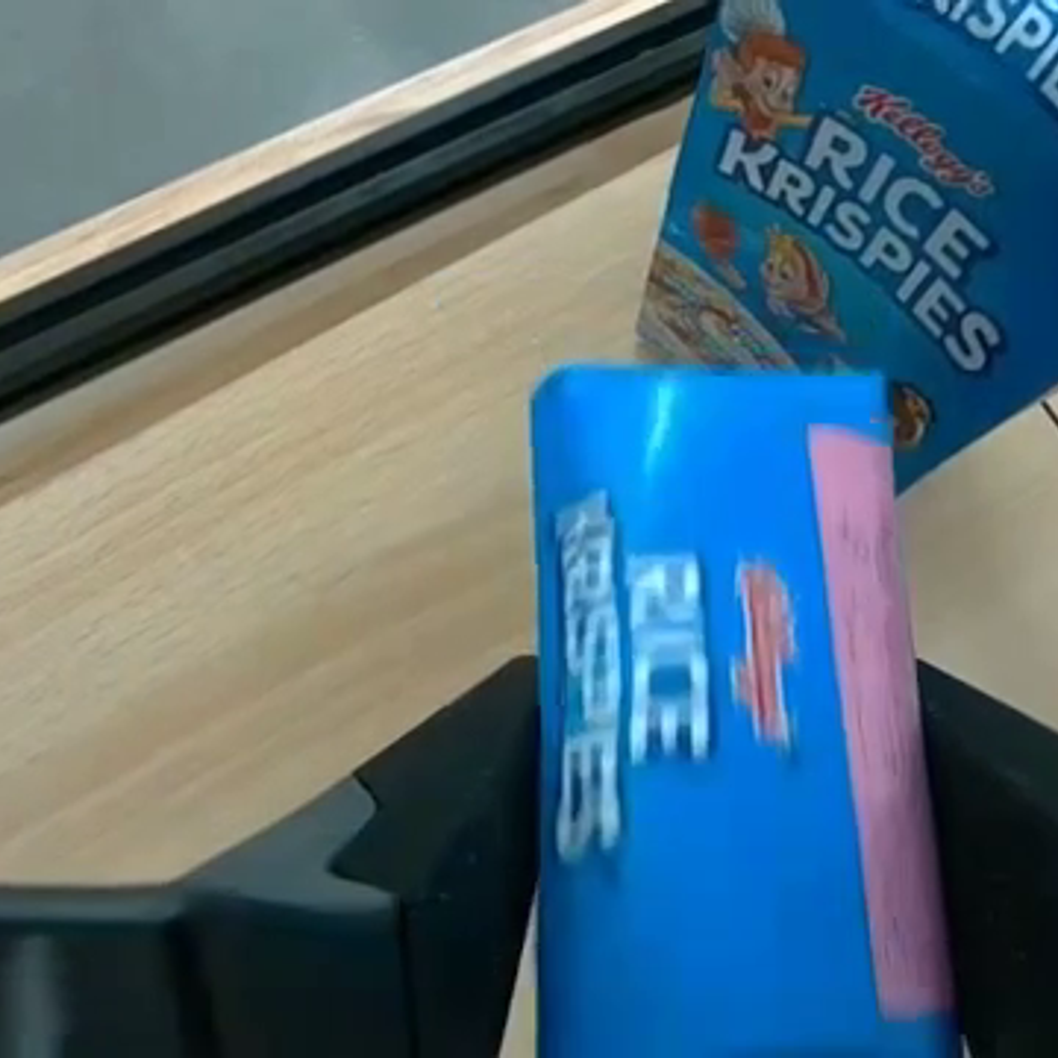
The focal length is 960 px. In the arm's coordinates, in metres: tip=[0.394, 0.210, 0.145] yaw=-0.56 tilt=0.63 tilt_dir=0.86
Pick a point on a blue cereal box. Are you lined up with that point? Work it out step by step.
Blue cereal box: at (977, 166)
Going straight down, the gripper lands at: (729, 704)
Error right in the picture: about 0.035 m
Error up in the picture: about 0.070 m
Picture right, in the arm's axes = (cos(yaw), sin(yaw)) = (cos(-0.56), sin(-0.56)) = (0.847, -0.531)
Picture up, in the arm's axes = (-sin(yaw), cos(yaw)) = (0.531, 0.847)
Move = error right * picture right + error up * picture up = 0.035 * (0.847, -0.531) + 0.070 * (0.531, 0.847) = (0.067, 0.041) m
Target = tip + move = (0.394, 0.210) + (0.067, 0.041) = (0.461, 0.251) m
Length of the move = sqrt(0.067^2 + 0.041^2) = 0.079 m
Lined up (within 0.02 m)? 0.079 >= 0.02, so no
